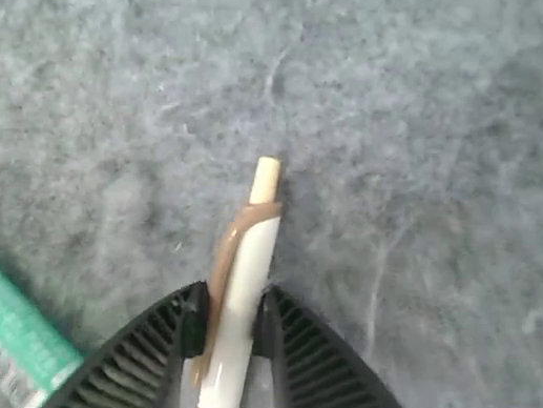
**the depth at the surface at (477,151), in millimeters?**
Approx. 118 mm.

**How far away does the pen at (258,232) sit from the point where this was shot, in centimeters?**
Approx. 12.4 cm.

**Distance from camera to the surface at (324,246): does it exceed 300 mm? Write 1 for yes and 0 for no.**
0

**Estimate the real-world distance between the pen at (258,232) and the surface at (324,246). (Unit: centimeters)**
Approx. 1.7 cm.

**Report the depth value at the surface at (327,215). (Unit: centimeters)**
Approx. 12.4 cm.

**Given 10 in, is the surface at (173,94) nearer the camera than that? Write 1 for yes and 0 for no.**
1

